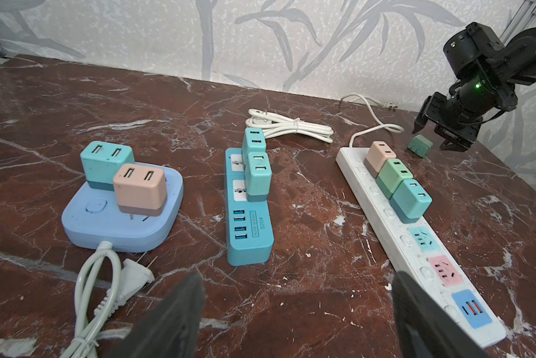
As the camera sees it, are both 'the gripper isn't right of the teal plug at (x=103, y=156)' and 'the teal plug isn't left of the gripper' true?
=> no
Tap the teal plug on its side farthest from the white power strip. Does it scoot left or right as the camera sees it?
=> right
To get the white power strip out of the picture by the shortest sideways route, do I slide it left or right?
=> right
